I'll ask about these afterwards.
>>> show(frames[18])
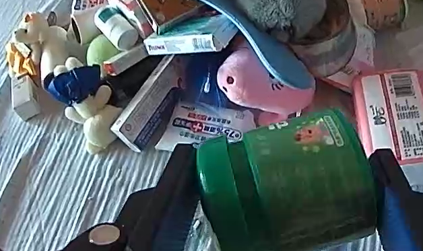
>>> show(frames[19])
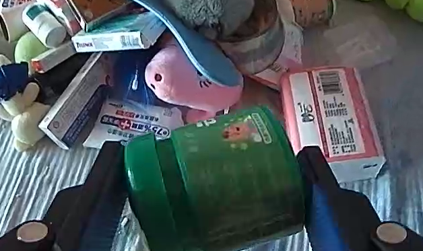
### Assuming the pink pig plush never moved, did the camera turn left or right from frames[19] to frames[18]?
left

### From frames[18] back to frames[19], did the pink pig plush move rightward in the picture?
no

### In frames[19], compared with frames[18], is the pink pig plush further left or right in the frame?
left

